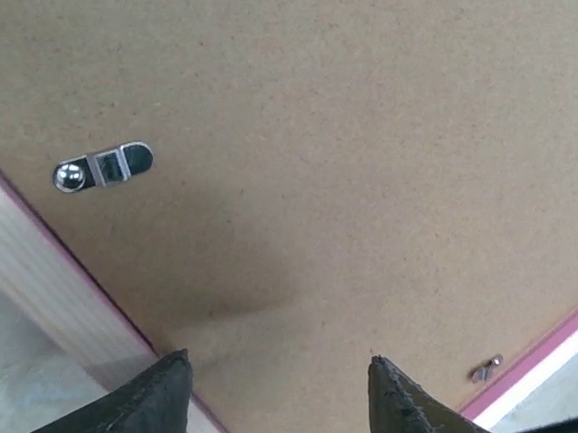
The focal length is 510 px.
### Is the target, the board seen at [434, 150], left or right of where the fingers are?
right

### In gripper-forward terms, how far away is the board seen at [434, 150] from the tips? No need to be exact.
3 inches

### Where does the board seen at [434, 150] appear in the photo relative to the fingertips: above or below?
above

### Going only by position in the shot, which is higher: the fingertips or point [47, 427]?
the fingertips

